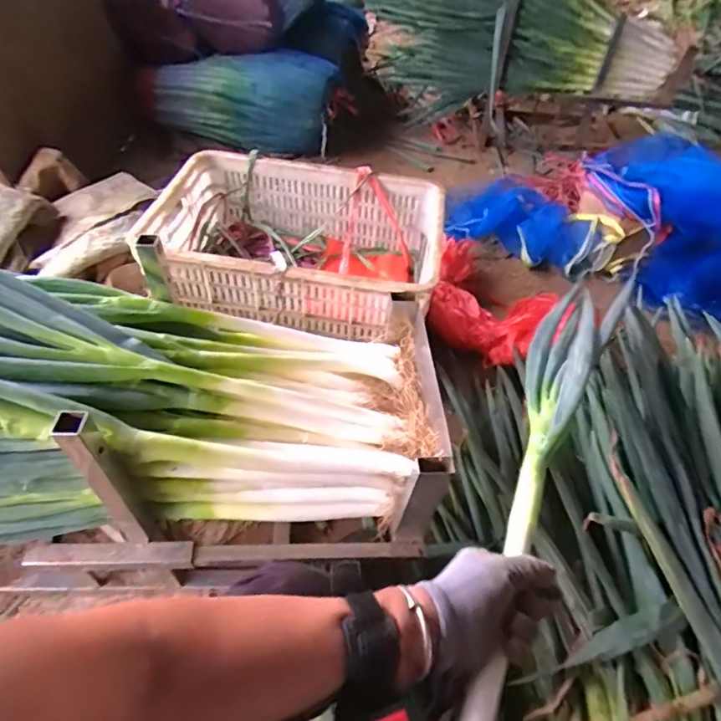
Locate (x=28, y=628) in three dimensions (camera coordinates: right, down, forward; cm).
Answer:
(-16.1, 13.0, 24.3)

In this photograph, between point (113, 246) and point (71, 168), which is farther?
point (71, 168)

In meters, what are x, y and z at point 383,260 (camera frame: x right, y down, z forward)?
(0.050, -0.219, 1.095)

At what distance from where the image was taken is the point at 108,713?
0.252 meters

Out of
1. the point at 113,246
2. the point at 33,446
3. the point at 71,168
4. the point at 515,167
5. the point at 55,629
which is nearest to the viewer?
the point at 55,629

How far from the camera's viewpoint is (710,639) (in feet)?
2.024

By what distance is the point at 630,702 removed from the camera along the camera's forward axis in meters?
0.611

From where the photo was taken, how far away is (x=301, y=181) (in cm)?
100.5

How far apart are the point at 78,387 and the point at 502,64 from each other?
5.081ft

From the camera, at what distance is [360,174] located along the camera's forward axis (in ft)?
3.214

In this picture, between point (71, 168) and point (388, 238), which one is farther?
point (71, 168)

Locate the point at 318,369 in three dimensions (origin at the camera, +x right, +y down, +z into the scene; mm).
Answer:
(-58, 12, 691)

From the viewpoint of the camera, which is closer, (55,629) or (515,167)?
(55,629)

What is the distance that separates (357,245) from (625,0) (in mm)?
1894

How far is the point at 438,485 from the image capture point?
21.54 inches

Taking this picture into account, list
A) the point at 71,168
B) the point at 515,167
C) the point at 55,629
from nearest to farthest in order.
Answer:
1. the point at 55,629
2. the point at 71,168
3. the point at 515,167

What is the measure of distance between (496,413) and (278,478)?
0.499 metres

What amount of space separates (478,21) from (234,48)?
28.75 inches

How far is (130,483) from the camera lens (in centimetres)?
57.9

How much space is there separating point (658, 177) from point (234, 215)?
0.986m

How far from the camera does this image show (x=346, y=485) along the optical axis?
0.609 meters

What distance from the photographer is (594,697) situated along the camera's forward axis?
2.122 feet

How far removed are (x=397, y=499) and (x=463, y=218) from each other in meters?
1.020
